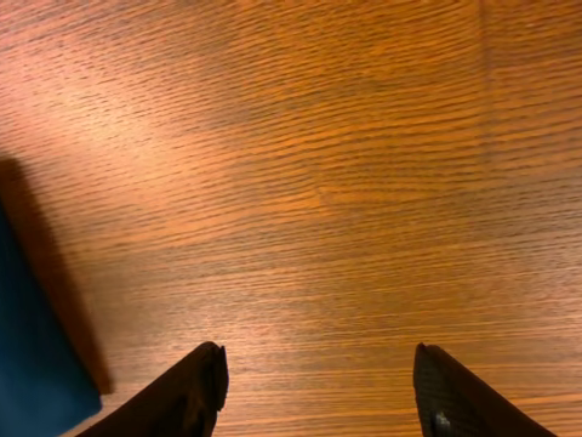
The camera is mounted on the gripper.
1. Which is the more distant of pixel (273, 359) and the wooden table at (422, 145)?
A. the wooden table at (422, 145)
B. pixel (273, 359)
B.
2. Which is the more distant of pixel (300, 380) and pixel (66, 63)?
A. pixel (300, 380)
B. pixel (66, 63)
A.
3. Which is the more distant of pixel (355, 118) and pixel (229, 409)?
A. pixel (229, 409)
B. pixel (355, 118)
A.
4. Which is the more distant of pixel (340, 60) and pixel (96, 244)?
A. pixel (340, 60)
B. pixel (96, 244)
B.
